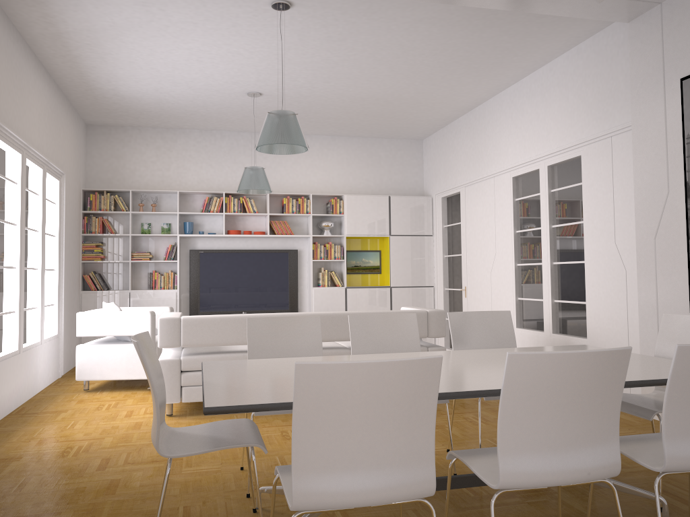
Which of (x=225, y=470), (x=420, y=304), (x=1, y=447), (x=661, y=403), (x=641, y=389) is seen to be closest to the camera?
(x=661, y=403)

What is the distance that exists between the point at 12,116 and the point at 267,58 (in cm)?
252

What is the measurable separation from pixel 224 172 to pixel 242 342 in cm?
475

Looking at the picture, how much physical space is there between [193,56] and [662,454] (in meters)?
5.57

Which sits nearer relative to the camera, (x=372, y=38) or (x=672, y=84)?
(x=672, y=84)

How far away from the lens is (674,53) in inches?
182

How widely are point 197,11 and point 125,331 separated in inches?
129

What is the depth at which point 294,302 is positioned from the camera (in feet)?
30.8

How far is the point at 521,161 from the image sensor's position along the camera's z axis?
23.3ft

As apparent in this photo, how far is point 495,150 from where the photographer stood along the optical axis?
7.74 metres

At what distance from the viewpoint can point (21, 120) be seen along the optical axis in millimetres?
5669

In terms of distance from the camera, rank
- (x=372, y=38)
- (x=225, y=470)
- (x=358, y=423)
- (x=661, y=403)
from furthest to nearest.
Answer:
(x=372, y=38)
(x=225, y=470)
(x=661, y=403)
(x=358, y=423)

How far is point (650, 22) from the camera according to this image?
4.86m

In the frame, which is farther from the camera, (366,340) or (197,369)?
(197,369)

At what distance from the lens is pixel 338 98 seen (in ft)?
25.6

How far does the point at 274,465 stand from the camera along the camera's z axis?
375cm

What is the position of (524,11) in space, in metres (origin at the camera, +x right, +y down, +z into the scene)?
(1.47, -1.91, 4.88)

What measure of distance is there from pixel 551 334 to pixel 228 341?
3.53 metres

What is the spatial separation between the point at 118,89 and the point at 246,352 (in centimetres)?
399

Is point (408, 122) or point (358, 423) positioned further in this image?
point (408, 122)

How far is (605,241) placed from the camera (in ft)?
18.5

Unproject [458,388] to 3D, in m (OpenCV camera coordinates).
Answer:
(0.46, 0.58, 2.42)

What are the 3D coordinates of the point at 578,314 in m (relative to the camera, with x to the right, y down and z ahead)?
(2.39, 0.70, 6.12)
